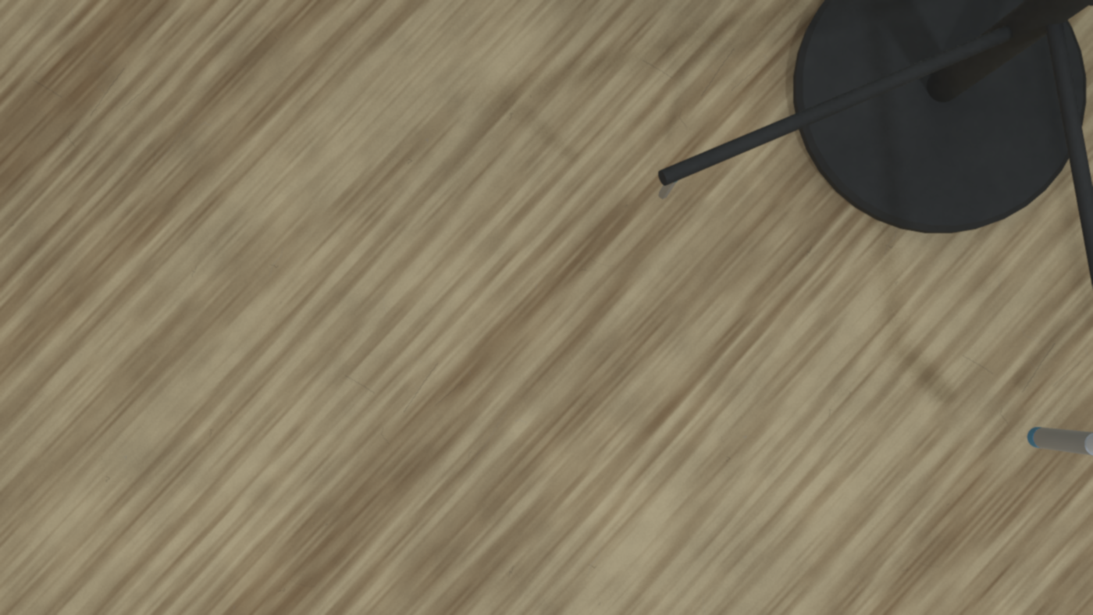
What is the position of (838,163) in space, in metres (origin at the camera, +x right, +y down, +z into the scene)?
(0.151, -0.075, 0.673)

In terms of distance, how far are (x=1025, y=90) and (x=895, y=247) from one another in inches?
4.10

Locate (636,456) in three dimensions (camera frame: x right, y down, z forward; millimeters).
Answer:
(47, 78, 678)

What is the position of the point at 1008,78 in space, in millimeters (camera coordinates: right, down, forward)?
(240, -119, 675)

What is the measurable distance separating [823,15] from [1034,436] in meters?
0.241

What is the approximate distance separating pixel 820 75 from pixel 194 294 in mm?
347

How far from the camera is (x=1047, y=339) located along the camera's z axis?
2.236 ft

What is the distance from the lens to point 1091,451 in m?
0.533

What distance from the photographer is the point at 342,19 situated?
0.691 meters

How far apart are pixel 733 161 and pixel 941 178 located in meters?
0.107

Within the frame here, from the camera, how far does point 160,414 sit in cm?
68.0

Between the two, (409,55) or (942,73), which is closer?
(942,73)

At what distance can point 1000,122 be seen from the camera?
0.674m

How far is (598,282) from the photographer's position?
26.91 inches

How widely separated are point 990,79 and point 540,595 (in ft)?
1.166

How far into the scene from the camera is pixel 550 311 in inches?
26.87

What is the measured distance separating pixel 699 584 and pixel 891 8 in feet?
1.038

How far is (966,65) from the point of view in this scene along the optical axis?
2.013 ft

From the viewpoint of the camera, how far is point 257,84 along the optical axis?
689 mm
